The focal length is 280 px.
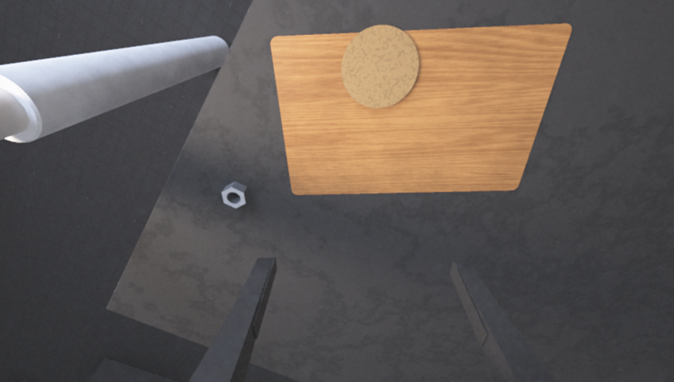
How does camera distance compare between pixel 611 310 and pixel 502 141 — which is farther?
pixel 611 310

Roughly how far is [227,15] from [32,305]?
2066 millimetres

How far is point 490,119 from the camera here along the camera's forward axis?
0.359 meters

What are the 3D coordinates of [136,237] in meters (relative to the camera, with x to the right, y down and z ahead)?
(-0.975, 0.226, 1.370)

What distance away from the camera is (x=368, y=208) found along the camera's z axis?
1.431 ft

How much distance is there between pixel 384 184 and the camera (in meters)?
0.412

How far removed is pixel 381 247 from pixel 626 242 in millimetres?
396

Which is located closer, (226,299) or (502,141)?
(502,141)

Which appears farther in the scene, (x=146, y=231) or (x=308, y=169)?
(x=146, y=231)

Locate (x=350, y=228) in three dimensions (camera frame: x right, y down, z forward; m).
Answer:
(0.023, 0.061, 0.457)

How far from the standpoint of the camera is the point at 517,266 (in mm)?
492

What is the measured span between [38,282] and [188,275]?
5.773 ft

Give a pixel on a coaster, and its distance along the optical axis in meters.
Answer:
(380, 66), 0.326 meters

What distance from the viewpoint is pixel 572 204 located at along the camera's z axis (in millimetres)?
423

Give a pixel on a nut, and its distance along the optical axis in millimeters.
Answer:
[234,199], 424 millimeters

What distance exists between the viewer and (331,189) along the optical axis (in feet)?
1.372

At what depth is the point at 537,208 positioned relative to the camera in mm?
429

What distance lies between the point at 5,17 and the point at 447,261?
4.834 ft

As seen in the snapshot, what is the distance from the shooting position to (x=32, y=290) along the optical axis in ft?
5.235
